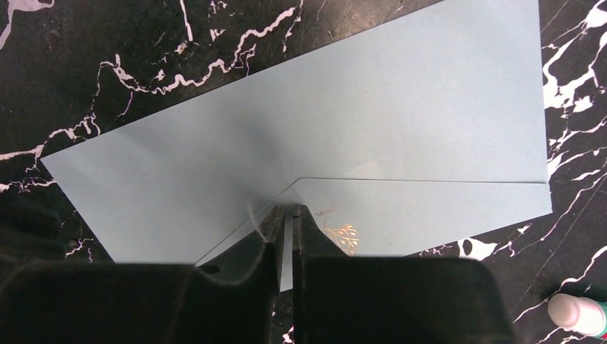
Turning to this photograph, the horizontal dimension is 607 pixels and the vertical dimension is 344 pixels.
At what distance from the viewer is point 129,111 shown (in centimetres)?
13.4

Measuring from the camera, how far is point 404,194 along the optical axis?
149 mm

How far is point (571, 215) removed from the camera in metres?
0.155

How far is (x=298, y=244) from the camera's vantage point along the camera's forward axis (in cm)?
9.4

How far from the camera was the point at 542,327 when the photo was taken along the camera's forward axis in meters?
0.186

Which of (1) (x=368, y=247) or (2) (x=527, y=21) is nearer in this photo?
(2) (x=527, y=21)

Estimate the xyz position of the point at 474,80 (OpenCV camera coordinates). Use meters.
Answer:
(0.071, -0.039, 0.129)

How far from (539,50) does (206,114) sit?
0.140 meters

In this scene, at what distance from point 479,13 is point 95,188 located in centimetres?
18.4

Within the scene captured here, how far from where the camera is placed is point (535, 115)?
134mm

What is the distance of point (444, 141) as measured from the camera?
0.139m

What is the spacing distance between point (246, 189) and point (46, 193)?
0.321 ft

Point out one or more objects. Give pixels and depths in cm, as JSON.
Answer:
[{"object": "small gold ornament", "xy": [342, 233], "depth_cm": 15.7}]

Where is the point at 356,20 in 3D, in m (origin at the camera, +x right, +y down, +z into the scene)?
(0.021, -0.060, 0.121)

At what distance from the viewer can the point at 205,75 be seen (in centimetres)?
12.9

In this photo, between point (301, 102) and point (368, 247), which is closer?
point (301, 102)

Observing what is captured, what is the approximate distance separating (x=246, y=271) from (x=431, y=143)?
106mm
